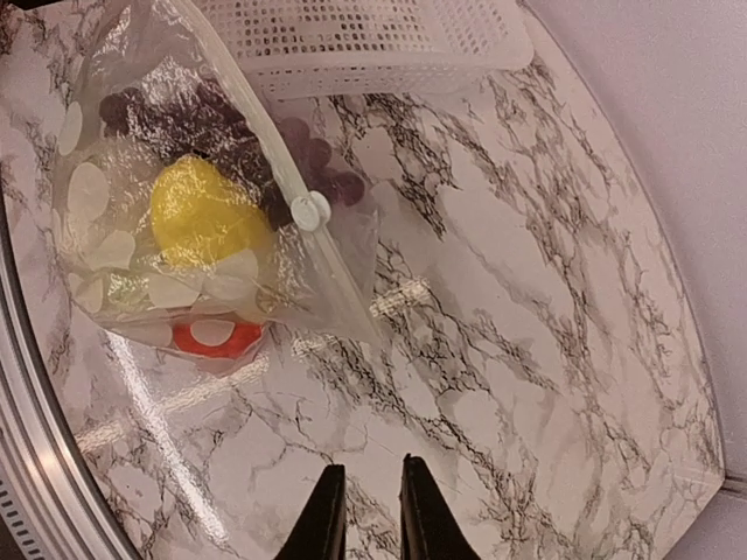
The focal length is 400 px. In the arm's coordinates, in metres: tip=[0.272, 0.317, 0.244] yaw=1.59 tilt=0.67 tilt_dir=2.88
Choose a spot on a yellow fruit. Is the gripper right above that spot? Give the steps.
Yellow fruit: at (206, 218)
Going straight down, the gripper lands at: (304, 394)
Offset right in the image ≈ -0.058 m
Offset up in the image ≈ 0.095 m
Image right, in the arm's axes = (cos(yaw), sin(yaw)) = (cos(1.59), sin(1.59)) = (-0.019, 1.000)
Image up, in the arm's axes = (-sin(yaw), cos(yaw)) = (-1.000, -0.019)
Move = offset right · image right + offset up · image up = -0.058 · (-0.019, 1.000) + 0.095 · (-1.000, -0.019) = (-0.094, -0.060) m
New position = tip + move = (0.272, 0.317) + (-0.094, -0.060) = (0.178, 0.257) m
Distance to move = √((-0.094)² + (-0.060)²) = 0.112 m
Lined up (within 0.02 m)? 0.112 ≥ 0.02, so no
